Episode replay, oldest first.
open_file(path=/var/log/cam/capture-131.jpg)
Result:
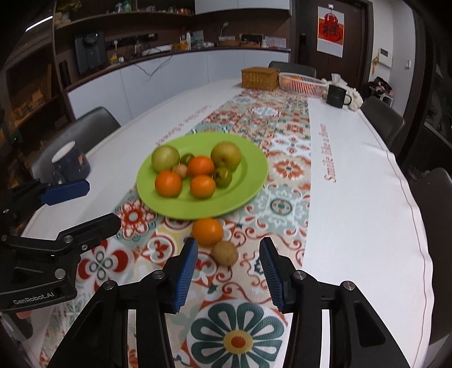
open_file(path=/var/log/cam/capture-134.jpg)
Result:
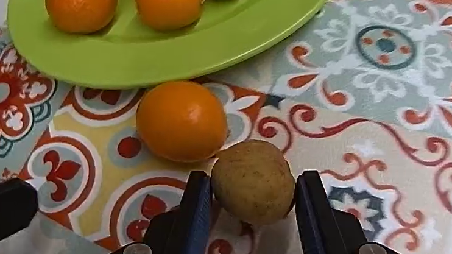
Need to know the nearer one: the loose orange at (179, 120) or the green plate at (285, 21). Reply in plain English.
The loose orange, I think.
